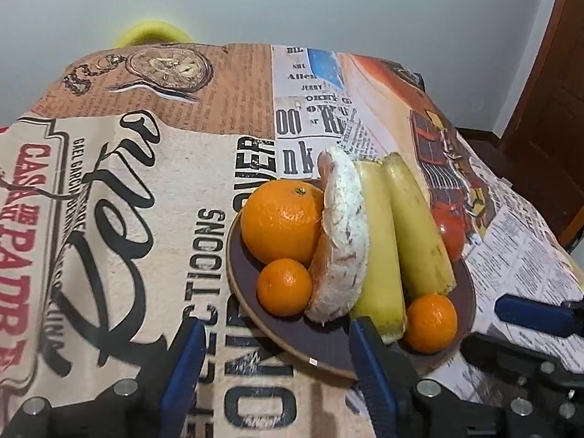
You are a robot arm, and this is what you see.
The estimated width of the small orange at pixel x=282, y=282 is 3.2 cm.
The distance from the camera to the small orange at pixel x=282, y=282 is 18.7 cm.
By my estimate, the dark round plate is 18.5 cm from the camera.
